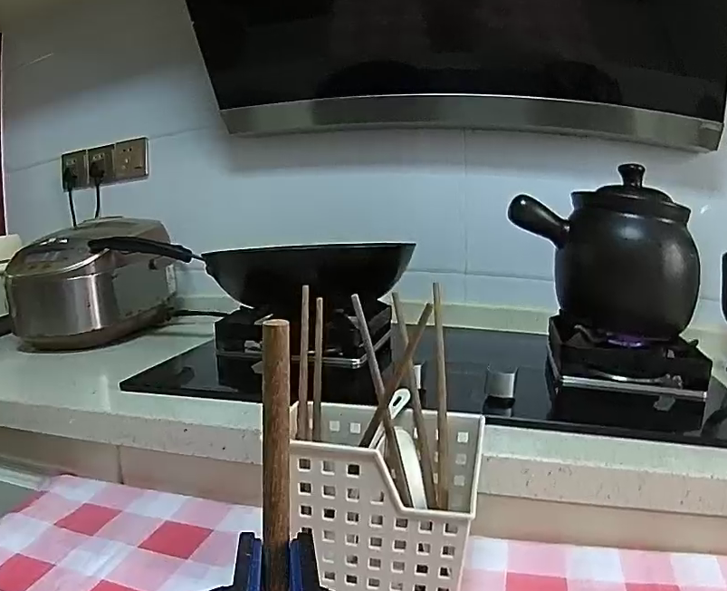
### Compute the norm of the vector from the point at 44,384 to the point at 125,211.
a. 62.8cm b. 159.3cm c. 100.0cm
a

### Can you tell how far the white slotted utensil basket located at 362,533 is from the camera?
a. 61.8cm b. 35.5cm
b

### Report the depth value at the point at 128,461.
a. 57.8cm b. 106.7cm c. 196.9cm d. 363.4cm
a

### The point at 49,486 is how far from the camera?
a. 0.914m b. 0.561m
b

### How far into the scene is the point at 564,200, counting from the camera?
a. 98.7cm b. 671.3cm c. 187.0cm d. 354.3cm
a

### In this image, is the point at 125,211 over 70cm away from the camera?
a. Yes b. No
a

